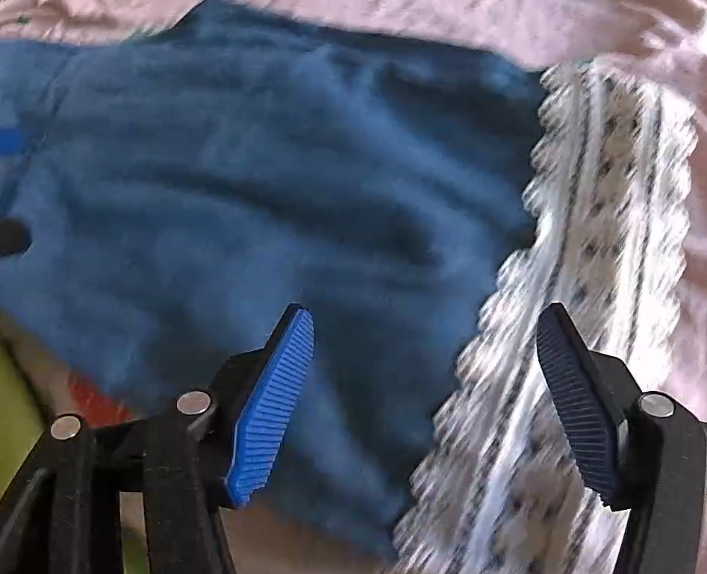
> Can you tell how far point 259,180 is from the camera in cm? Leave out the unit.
19.1
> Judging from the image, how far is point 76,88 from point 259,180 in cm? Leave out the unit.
18.6
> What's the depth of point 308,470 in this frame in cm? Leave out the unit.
14.6
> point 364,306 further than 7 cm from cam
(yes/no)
Yes
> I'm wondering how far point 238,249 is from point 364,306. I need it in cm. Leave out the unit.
5.8
